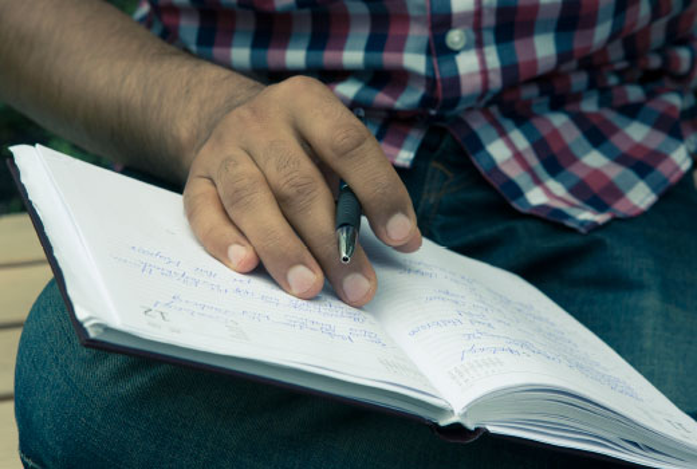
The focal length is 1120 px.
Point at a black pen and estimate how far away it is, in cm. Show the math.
Position in the image: (347, 213)
Endpoints: (343, 263), (357, 107)
Size in the image = √((357 − 343)² + (263 − 107)²) = 157 px
Physical size ≈ 7.5 cm
Depth = focal length × physical size ÷ size in the image = 1120 × 7.5 ÷ 157 = 53.5 cm
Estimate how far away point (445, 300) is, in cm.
56.2
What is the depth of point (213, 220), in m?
0.555
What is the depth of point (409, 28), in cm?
69.4
